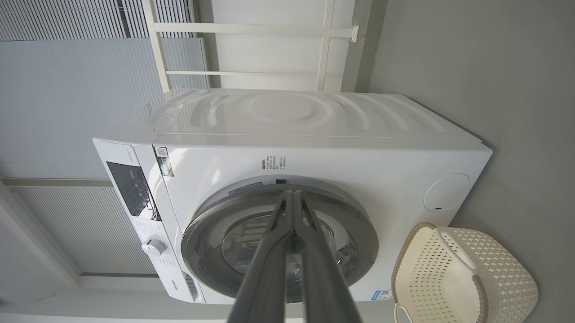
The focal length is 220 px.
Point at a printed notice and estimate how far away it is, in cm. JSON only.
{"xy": [274, 162], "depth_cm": 41.1}
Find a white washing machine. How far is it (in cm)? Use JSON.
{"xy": [208, 151], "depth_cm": 39.6}
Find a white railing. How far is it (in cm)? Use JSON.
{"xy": [324, 32], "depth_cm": 94.5}
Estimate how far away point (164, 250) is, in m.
0.551
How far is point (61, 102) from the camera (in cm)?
114.8
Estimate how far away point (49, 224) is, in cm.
161.7
